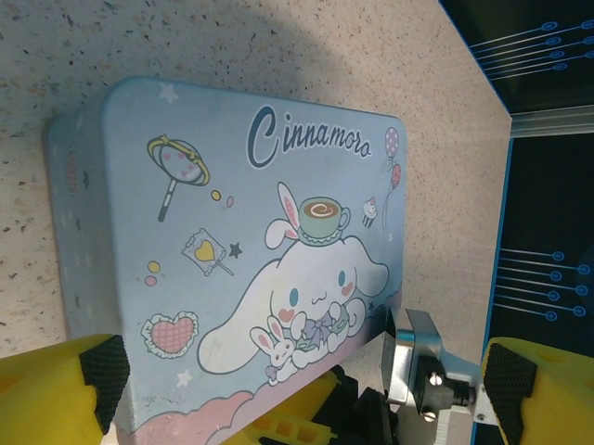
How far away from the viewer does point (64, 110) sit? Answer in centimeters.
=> Roughly 15.3 cm.
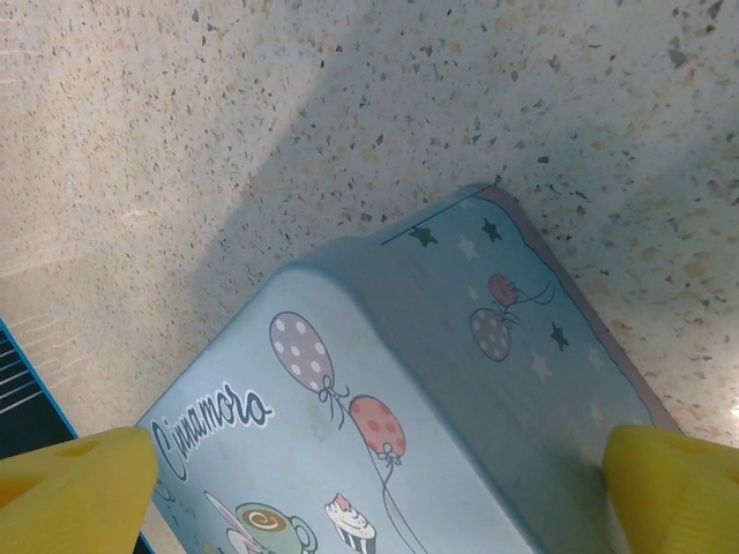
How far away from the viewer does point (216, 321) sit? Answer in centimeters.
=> Roughly 25.5 cm.
